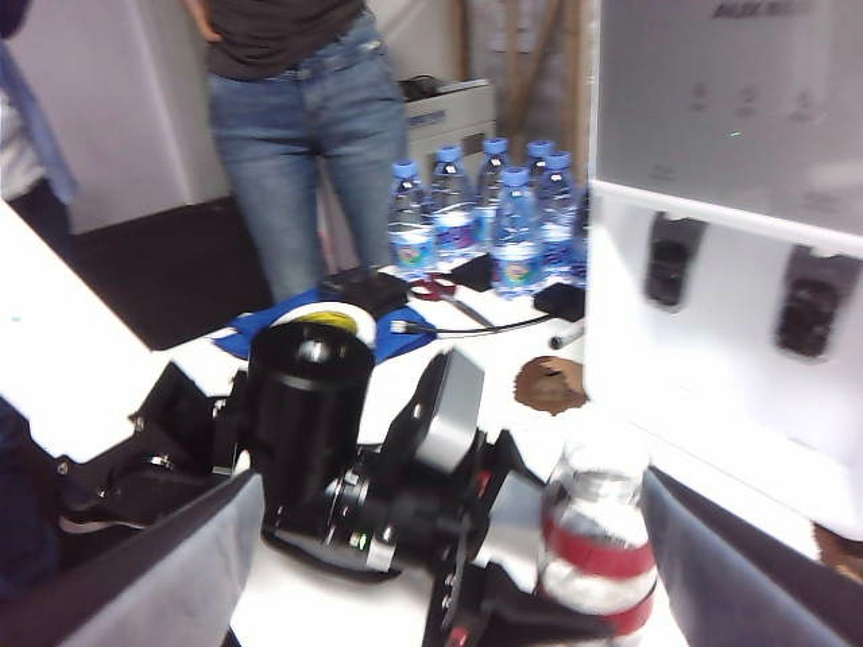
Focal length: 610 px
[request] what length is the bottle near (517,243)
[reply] 0.160 metres
